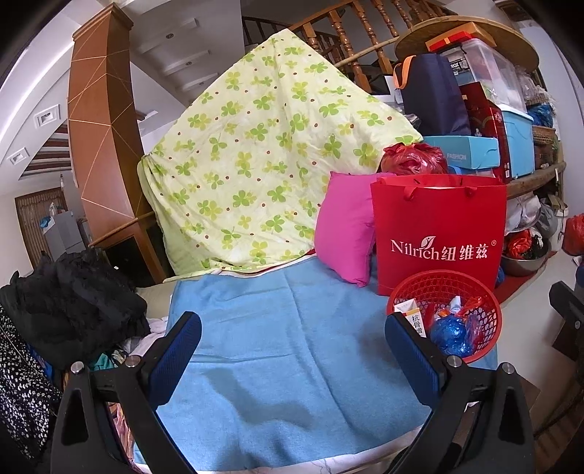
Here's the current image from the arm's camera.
**Is the surface at (451, 124) more than 1000 millimeters from where the picture was taken? Yes or no?**
No.

**Which is closer to the camera if you compare the surface at (322, 124) and the surface at (395, 143)?**
The surface at (395, 143).

**Point to the blue blanket.**
(274, 346)

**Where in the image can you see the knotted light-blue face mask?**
There isn't a knotted light-blue face mask in this view.

